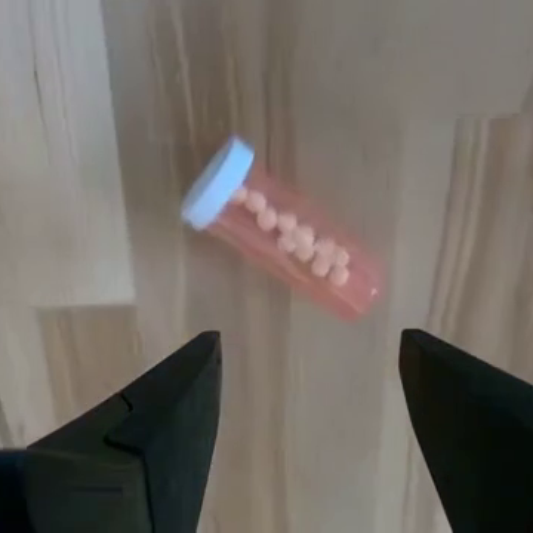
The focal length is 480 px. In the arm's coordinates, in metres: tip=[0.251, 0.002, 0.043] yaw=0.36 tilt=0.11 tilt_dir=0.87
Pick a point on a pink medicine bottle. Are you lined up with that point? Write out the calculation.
Pink medicine bottle: at (242, 206)
Where the gripper would land: (287, 269)
Error right in the image ~ -0.015 m
Error up in the image ~ 0.022 m
Image right, in the arm's axes = (cos(yaw), sin(yaw)) = (cos(0.36), sin(0.36)) = (0.936, 0.352)
Image up, in the arm's axes = (-sin(yaw), cos(yaw)) = (-0.352, 0.936)
Move = error right * image right + error up * image up = -0.015 * (0.936, 0.352) + 0.022 * (-0.352, 0.936) = (-0.022, 0.015) m
New position = tip + move = (0.251, 0.002) + (-0.022, 0.015) = (0.229, 0.017) m
Distance to move = sqrt((-0.022)**2 + 0.015**2) = 0.027 m
Lined up (within 0.02 m)? 0.027 >= 0.02, so no
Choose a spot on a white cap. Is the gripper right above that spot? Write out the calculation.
White cap: at (225, 172)
Where the gripper would land: (287, 269)
Error right in the image ~ -0.021 m
Error up in the image ~ 0.036 m
Image right, in the arm's axes = (cos(yaw), sin(yaw)) = (cos(0.36), sin(0.36)) = (0.936, 0.352)
Image up, in the arm's axes = (-sin(yaw), cos(yaw)) = (-0.352, 0.936)
Move = error right * image right + error up * image up = -0.021 * (0.936, 0.352) + 0.036 * (-0.352, 0.936) = (-0.032, 0.026) m
New position = tip + move = (0.251, 0.002) + (-0.032, 0.026) = (0.219, 0.028) m
Distance to move = sqrt((-0.032)**2 + 0.026**2) = 0.041 m
Lined up (within 0.02 m)? 0.041 >= 0.02, so no
